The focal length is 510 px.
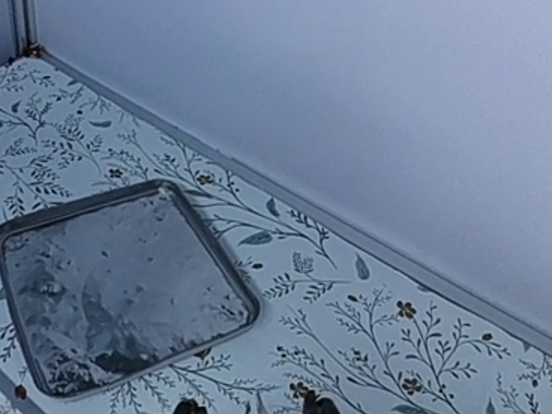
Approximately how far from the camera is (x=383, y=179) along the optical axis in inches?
18.57

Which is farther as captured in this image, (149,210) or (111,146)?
(111,146)

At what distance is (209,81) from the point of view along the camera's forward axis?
0.53 meters

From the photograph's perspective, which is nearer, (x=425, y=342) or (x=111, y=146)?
(x=425, y=342)

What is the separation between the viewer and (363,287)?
1.471 ft

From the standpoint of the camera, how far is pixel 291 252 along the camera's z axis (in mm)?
466

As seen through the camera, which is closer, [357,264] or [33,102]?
[357,264]

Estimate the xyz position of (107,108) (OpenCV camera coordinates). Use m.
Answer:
(-0.204, -0.117, 0.587)

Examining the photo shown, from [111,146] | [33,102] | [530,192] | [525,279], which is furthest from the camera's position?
[33,102]

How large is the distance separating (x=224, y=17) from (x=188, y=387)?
0.34m

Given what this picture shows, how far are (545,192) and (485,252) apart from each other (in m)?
0.09

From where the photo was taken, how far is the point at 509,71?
0.35m

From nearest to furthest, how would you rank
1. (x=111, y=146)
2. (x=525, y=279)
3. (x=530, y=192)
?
(x=530, y=192) → (x=525, y=279) → (x=111, y=146)

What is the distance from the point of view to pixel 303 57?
45.2cm

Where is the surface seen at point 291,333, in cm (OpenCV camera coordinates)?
(1.3, 10.2, 40.3)

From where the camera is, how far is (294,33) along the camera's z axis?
1.456ft

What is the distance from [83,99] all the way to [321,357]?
426 millimetres

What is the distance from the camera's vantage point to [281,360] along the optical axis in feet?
1.26

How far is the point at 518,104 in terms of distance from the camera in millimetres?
360

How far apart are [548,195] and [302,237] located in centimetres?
22.6

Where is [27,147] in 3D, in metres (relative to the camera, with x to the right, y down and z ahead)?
(-0.273, -0.062, 0.515)

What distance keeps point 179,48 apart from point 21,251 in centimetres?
27.4

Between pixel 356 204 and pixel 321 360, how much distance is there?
176 millimetres
